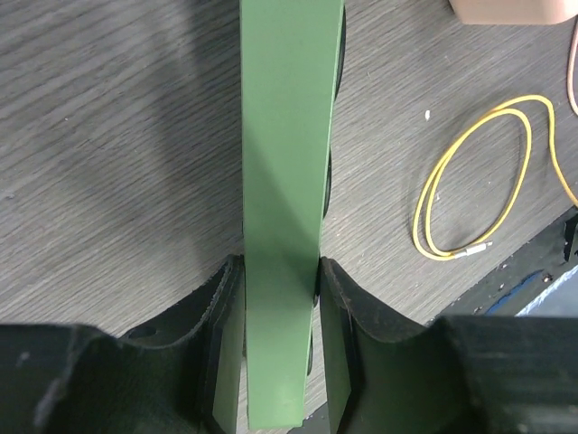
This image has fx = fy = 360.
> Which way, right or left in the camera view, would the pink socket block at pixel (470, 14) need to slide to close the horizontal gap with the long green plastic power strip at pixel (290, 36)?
Left.
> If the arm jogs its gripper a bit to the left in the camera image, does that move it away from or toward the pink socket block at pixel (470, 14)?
Away from.
